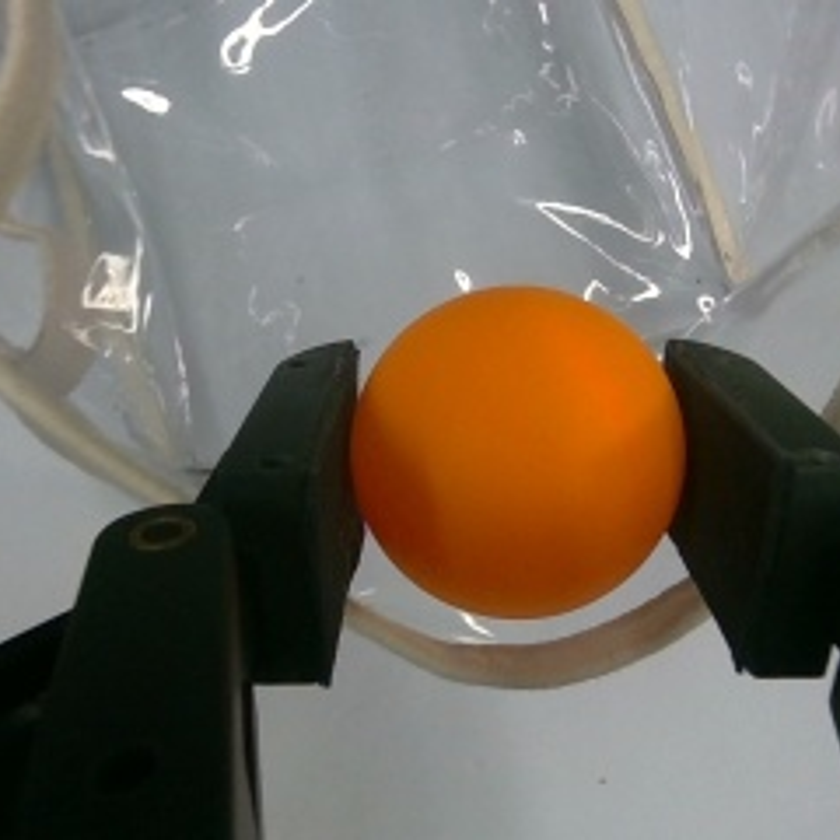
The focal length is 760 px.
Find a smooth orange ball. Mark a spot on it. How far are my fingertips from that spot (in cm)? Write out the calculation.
Where the fingertips would meet: pixel (517, 463), depth ≈ 11.2 cm
Smooth orange ball: pixel (516, 435), depth ≈ 8.8 cm
Ahead = object depth - fingertip depth = 8.8 - 11.2 = -2.4 cm
Right of the fingertips ≈ -0.2 cm
Down from the fingertips ≈ -0.5 cm
Straight-line distance = sqrt(ahead^2 + right^2 + down^2) = sqrt((-2.4)^2 + (-0.2)^2 + (-0.5)^2) = 2.5 cm
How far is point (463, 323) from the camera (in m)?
0.097
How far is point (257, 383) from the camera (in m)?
0.312
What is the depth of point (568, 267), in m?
0.311
